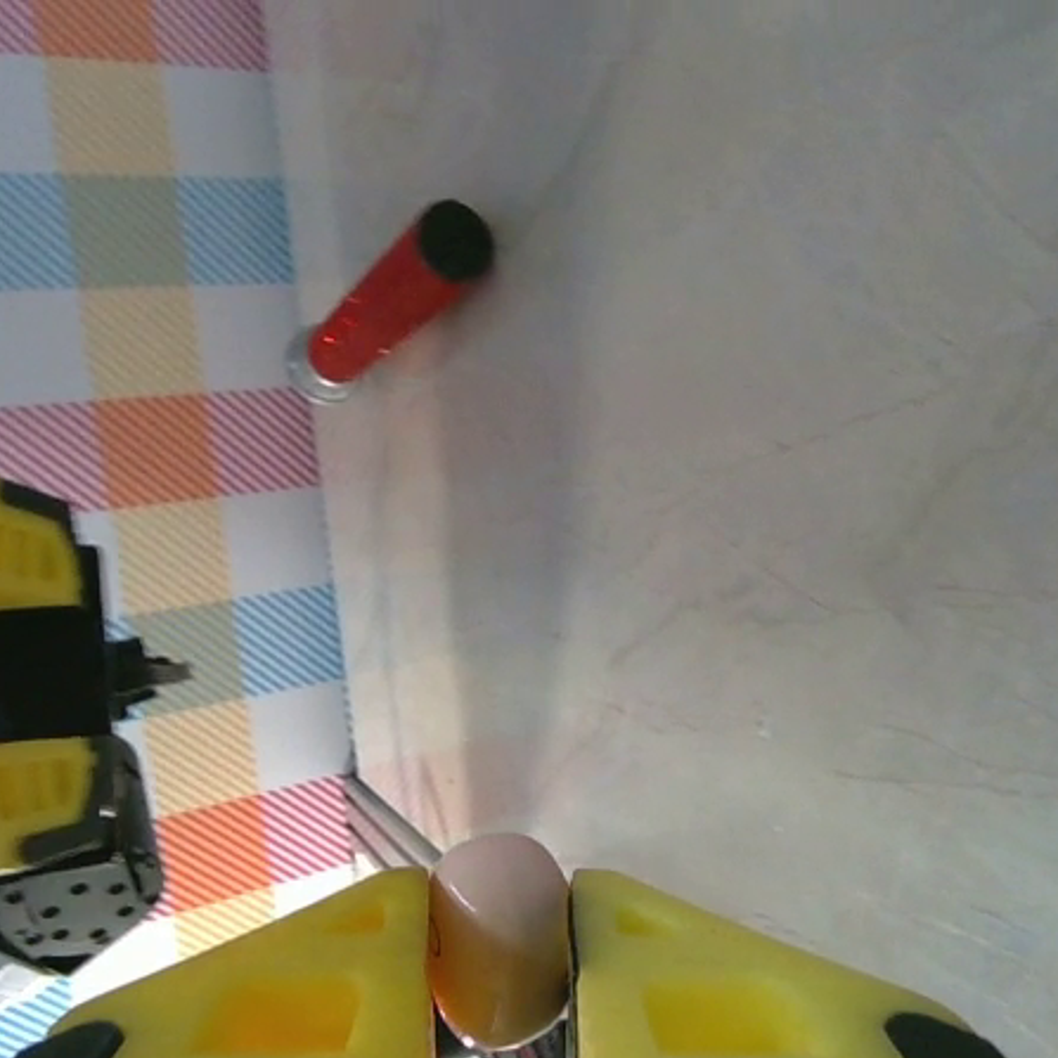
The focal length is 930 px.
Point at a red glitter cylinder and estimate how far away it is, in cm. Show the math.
Position in the image: (436, 261)
Endpoints: (372, 270), (424, 322)
Size in the image = sqrt((424 - 372)^2 + (322 - 270)^2) = 74 px
Actual size ≈ 3.6 cm
Depth = focal length * actual size / size in the image = 930 * 3.6 / 74 = 45.2 cm
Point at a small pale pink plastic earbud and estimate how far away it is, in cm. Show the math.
Position in the image: (500, 893)
Endpoints: (499, 834), (499, 1049)
Size in the image = 1049 - 834 = 215 px
Actual size ≈ 2.0 cm
Depth = focal length * actual size / size in the image = 930 * 2.0 / 215 = 8.7 cm
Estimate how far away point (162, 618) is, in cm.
77.1
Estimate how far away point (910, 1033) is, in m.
0.061
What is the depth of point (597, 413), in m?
0.369
